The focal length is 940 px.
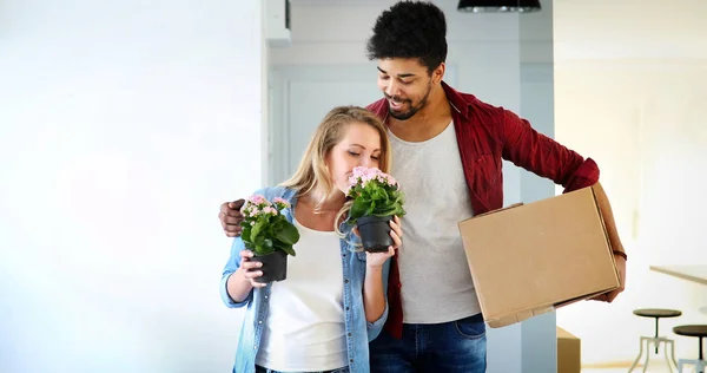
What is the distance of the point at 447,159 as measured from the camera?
7.45ft

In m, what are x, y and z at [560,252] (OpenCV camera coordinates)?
(0.46, 0.15, 2.11)

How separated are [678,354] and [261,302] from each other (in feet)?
6.95

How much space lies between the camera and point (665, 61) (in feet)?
11.5

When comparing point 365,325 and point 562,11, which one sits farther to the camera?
point 562,11

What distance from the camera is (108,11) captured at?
3320 mm

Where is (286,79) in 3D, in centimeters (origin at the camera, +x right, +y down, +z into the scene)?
(-26, -41, 364)

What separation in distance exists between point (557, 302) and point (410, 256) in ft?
1.17

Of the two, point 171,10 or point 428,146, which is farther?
point 171,10

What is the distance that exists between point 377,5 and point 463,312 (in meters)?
1.75

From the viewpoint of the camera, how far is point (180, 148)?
333 cm

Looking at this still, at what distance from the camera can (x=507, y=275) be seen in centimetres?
211

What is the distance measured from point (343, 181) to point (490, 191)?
1.35ft

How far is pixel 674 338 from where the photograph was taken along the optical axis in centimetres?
357

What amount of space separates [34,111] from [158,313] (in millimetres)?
841

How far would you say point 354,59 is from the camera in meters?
3.69

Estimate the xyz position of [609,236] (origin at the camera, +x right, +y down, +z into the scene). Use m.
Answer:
(0.61, 0.12, 2.26)

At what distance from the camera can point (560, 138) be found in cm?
350

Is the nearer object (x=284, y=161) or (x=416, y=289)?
(x=416, y=289)

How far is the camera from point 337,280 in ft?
6.60

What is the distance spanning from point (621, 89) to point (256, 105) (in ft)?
4.45
